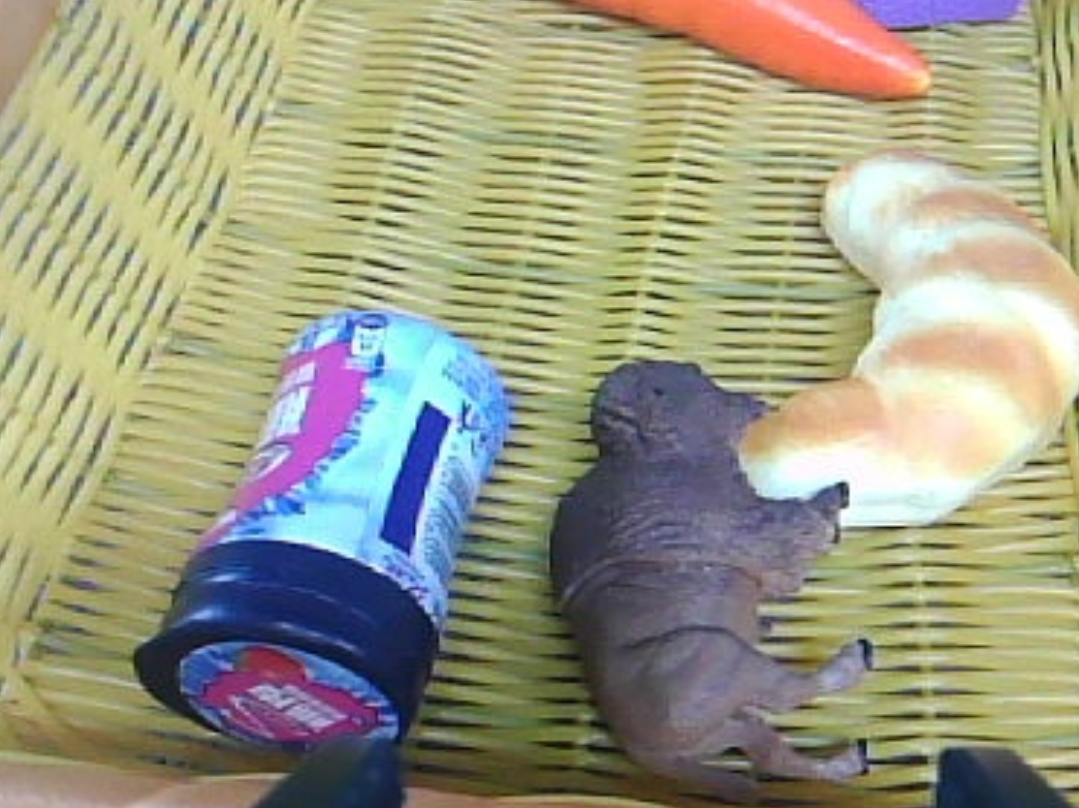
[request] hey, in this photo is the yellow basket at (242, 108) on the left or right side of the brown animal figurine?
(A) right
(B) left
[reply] (B) left
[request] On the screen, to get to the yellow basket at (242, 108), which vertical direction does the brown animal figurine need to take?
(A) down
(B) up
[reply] (B) up
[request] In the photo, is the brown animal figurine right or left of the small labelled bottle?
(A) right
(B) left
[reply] (A) right
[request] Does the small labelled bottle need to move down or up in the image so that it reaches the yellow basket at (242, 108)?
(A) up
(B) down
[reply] (A) up
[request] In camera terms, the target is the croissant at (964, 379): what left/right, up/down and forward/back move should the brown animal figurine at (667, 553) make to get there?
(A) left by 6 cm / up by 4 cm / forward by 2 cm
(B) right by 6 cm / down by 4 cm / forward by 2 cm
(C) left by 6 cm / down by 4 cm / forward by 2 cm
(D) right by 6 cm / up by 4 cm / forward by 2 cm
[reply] (D) right by 6 cm / up by 4 cm / forward by 2 cm
